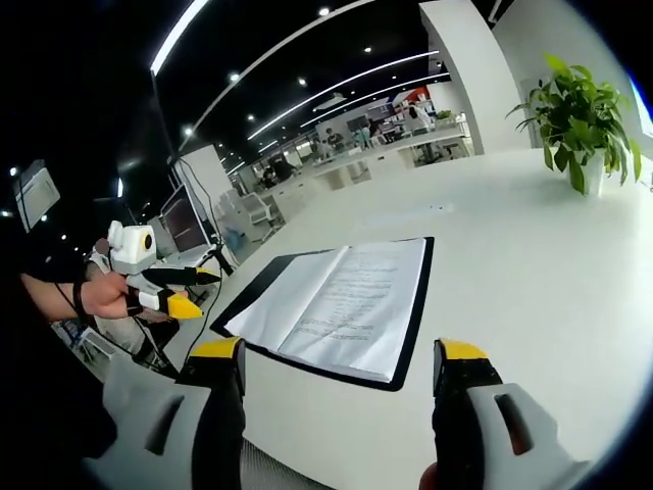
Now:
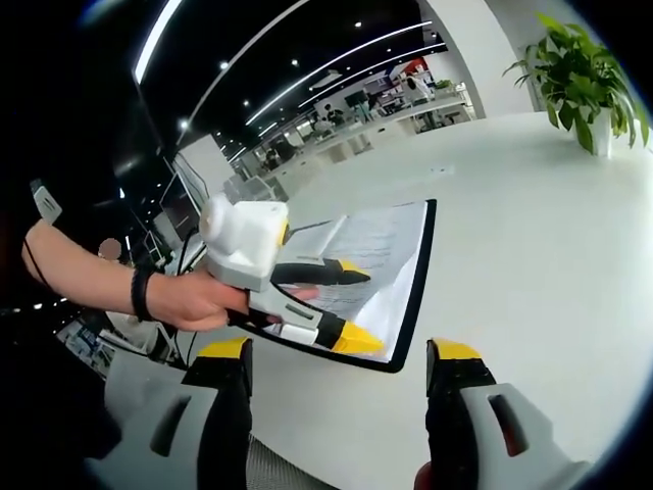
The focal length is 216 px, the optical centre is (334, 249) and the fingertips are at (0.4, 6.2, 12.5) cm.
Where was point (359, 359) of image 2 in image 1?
[361, 379]
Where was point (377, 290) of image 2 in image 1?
[378, 318]
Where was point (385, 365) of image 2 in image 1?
[386, 385]
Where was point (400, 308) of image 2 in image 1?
[400, 335]
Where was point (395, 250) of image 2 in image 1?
[395, 283]
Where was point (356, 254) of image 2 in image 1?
[358, 284]
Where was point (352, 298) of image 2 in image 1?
[354, 324]
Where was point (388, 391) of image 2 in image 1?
[388, 405]
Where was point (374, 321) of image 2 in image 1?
[376, 346]
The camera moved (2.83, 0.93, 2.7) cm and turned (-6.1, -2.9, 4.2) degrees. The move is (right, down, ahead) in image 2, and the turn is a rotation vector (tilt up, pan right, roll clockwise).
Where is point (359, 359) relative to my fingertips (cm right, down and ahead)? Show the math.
Match in image 1: (361, 379)
Lens distortion: too large to triangulate
Depth by eye ≈ 20.6 cm
Right of the camera ≈ 2.6 cm
Down from the camera ≈ 11.6 cm
Offset = (right, down, depth) - fingertips = (2.6, 11.6, 20.6) - (0.4, 6.2, 12.5) = (2.2, 5.4, 8.1) cm
Would the fingertips close on that exact spot? no
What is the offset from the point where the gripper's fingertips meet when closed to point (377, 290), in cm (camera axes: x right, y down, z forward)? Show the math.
Match in image 1: (378, 318)
Lens distortion: too large to triangulate
Depth by eye ≈ 25.9 cm
Right of the camera ≈ 5.3 cm
Down from the camera ≈ 5.0 cm
Offset = (right, down, depth) - fingertips = (5.3, 5.0, 25.9) - (0.4, 6.2, 12.5) = (4.9, -1.2, 13.4) cm
Would the fingertips close on that exact spot? no
